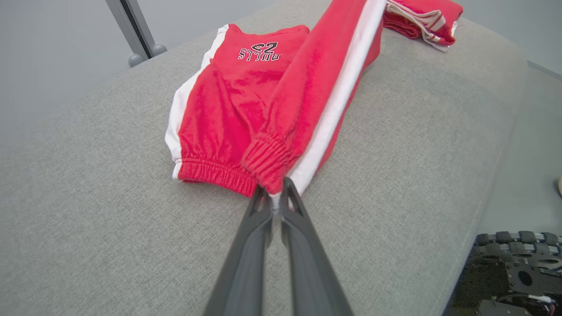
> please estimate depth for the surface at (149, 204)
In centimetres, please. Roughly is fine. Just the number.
19
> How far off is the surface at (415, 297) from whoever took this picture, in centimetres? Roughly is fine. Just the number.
16
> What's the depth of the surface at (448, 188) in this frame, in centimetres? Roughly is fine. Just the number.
21
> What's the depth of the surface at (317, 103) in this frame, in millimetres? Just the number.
140
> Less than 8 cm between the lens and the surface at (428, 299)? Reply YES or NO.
NO
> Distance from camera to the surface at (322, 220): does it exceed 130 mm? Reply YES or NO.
YES
